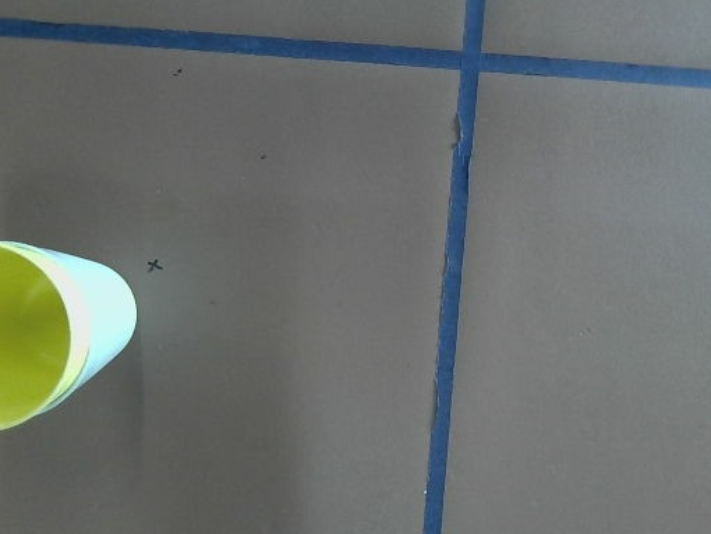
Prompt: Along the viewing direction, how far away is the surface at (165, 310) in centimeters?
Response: Around 36cm

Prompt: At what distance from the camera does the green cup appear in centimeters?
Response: Around 32cm

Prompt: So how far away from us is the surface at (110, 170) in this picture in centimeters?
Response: Around 36cm

